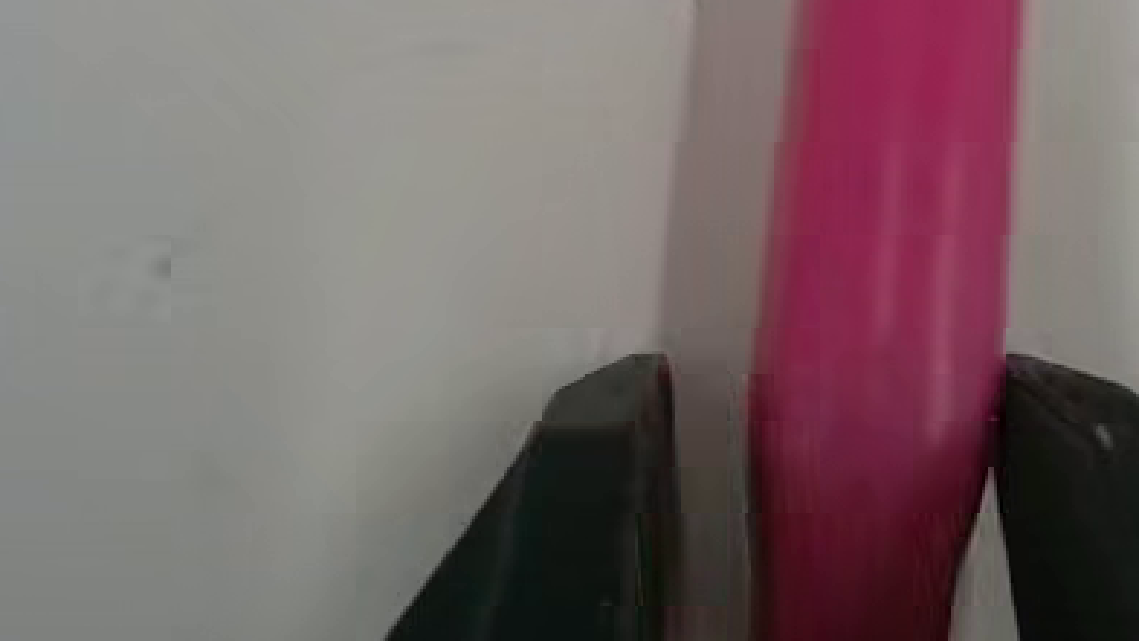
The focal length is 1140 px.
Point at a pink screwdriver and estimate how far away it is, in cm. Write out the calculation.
Pixel: (879, 352)
Edge pixels: (751, 383), (993, 409)
Apparent span = sqrt((993 - 751)^2 + (409 - 383)^2) = 243 px
True span ≈ 1.9 cm
Depth = focal length * true span / apparent span = 1140 * 1.9 / 243 = 8.9 cm
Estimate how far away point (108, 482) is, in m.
0.09
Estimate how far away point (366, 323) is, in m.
0.10
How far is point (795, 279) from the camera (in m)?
0.09
